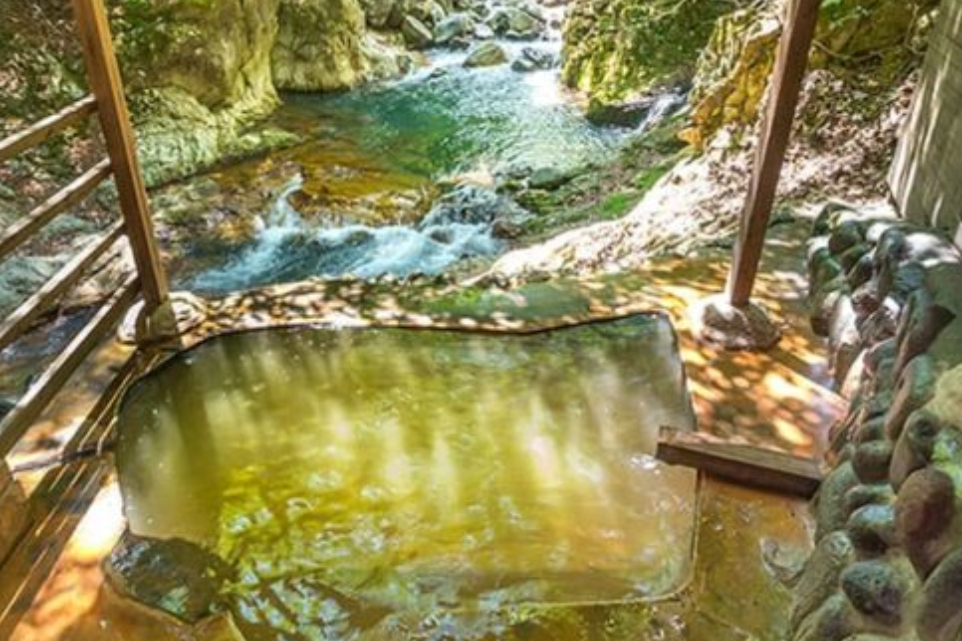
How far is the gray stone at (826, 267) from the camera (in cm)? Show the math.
Edge pixels: (821, 247), (821, 286)
Physical span ≈ 22.3 cm
Apparent span = 286 − 247 = 39 px
Focal length ≈ 680 px
Distance = focal length × physical span / apparent span = 680 × 22.3 / 39 = 388.8 cm
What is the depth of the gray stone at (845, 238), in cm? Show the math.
Edge pixels: (827, 246), (861, 228)
Physical span ≈ 21.2 cm
Apparent span = √((861 − 827)² + (246 − 228)²) = 38 px
Distance = focal length × physical span / apparent span = 680 × 21.2 / 38 = 379.4 cm
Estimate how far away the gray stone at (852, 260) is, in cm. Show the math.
Edge pixels: (841, 271), (868, 244)
Physical span ≈ 20.2 cm
Apparent span = √((868 − 841)² + (271 − 244)²) = 38 px
Distance = focal length × physical span / apparent span = 680 × 20.2 / 38 = 361.5 cm
